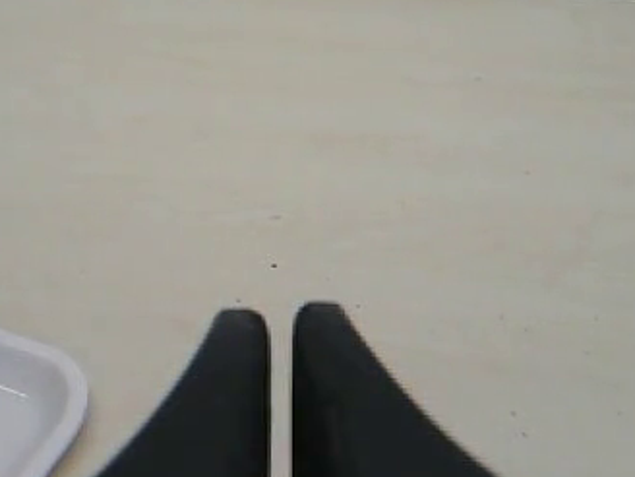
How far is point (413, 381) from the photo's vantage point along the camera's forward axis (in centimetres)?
33.3

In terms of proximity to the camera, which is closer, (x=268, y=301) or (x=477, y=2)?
(x=268, y=301)

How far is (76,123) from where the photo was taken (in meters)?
0.500

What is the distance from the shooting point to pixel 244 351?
10.3cm

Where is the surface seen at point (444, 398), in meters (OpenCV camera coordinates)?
(0.046, 0.057, 0.359)

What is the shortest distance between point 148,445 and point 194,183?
38.4 centimetres

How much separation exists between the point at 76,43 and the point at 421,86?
21.3 cm

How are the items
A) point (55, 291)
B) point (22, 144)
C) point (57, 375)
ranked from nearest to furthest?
1. point (57, 375)
2. point (55, 291)
3. point (22, 144)

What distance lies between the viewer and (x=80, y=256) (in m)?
0.411

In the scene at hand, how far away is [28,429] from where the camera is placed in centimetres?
33.2

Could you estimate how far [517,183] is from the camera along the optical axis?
475mm

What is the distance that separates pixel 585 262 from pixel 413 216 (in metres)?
0.077

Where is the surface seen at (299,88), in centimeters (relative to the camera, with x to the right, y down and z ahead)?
(-1.0, -8.6, 54.0)

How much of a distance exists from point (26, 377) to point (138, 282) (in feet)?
0.225

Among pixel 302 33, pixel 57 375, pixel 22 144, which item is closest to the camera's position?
pixel 57 375

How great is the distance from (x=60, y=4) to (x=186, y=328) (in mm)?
331

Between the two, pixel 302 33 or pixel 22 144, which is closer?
pixel 22 144

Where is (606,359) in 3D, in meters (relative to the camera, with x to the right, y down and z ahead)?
(0.110, 0.045, 0.382)

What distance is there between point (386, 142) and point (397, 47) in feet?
0.371

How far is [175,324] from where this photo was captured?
0.381m

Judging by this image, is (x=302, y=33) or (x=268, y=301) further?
(x=302, y=33)

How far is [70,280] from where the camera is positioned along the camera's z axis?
0.399 m

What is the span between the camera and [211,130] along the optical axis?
49.9 centimetres
